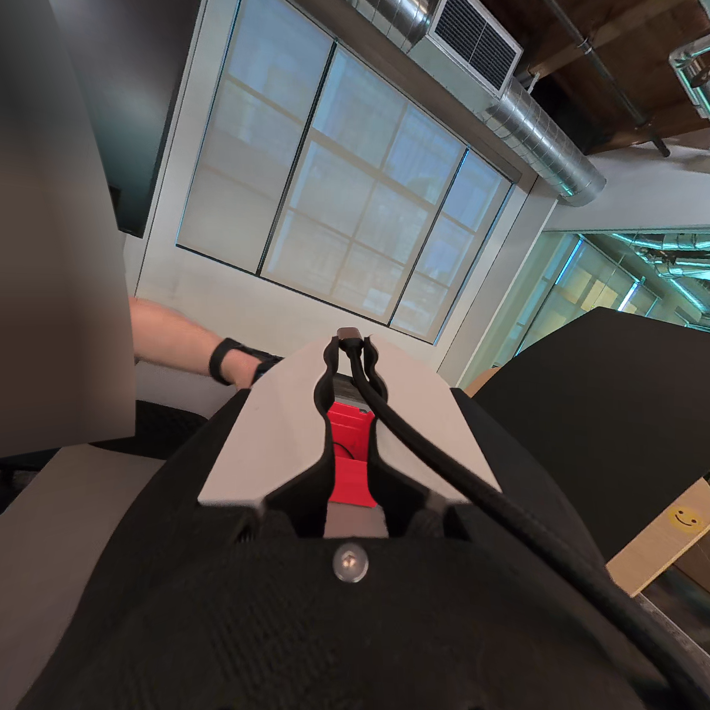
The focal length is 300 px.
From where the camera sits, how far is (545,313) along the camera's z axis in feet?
13.937

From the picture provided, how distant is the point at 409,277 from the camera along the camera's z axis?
341.9cm

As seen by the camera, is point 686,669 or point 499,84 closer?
point 686,669

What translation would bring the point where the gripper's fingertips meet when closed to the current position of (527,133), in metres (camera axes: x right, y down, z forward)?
(1.412, -1.809, 2.295)

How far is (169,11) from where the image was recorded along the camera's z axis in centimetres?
105.1

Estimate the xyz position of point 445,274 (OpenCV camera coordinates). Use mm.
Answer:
(1078, -954, 3550)

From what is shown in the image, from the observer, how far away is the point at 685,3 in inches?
72.93

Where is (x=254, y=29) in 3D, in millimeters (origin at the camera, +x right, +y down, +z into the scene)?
(-765, -2494, 2279)

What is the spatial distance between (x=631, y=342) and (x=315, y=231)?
9.378 ft

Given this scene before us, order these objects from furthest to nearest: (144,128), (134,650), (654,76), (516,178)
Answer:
1. (516,178)
2. (654,76)
3. (144,128)
4. (134,650)

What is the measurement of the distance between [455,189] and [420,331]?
5.238 ft

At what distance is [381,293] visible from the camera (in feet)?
11.094

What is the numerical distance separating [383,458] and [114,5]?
173.9 cm

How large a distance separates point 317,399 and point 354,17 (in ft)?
11.391

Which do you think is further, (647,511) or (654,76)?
(654,76)

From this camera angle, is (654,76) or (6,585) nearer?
(6,585)

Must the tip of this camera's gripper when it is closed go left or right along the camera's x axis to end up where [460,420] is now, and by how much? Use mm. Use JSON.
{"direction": "right", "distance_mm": 31}

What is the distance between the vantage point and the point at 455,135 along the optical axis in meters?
2.950

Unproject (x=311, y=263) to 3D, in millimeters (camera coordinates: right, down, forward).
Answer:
(-442, -934, 3028)

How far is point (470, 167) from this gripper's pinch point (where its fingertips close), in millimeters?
3826

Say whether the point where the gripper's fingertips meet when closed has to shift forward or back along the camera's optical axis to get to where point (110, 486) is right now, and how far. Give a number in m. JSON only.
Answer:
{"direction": "forward", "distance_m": 0.258}

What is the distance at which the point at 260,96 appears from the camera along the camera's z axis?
243.8cm

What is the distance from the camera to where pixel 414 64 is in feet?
8.481

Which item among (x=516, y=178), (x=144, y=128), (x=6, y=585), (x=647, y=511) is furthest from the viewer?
(x=516, y=178)

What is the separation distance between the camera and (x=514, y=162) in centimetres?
321.9

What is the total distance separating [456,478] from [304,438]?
0.038 m

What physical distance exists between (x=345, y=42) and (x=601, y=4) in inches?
69.90
